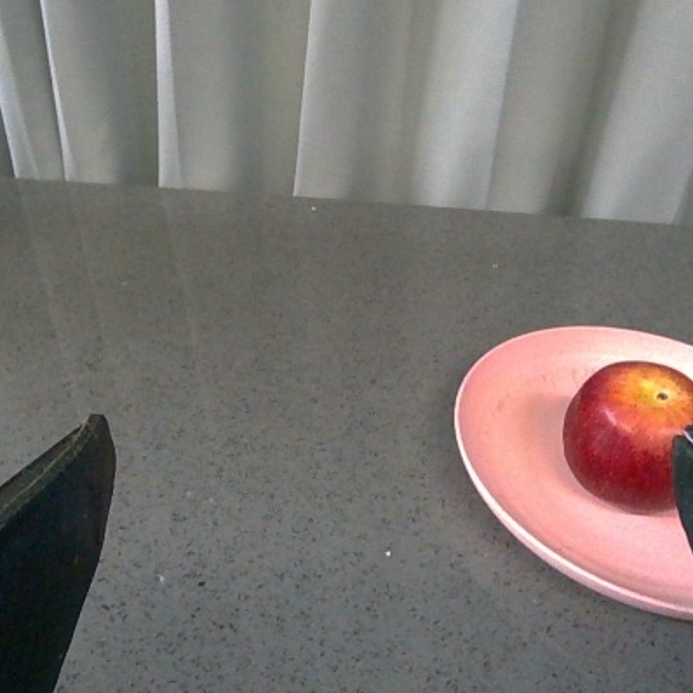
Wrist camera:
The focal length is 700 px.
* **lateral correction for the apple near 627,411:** right
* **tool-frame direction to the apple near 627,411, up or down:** down
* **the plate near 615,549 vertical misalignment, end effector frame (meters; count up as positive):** -0.226
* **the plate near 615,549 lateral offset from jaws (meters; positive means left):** -0.146
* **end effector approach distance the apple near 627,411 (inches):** 8.1
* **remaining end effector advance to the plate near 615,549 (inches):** 6.7
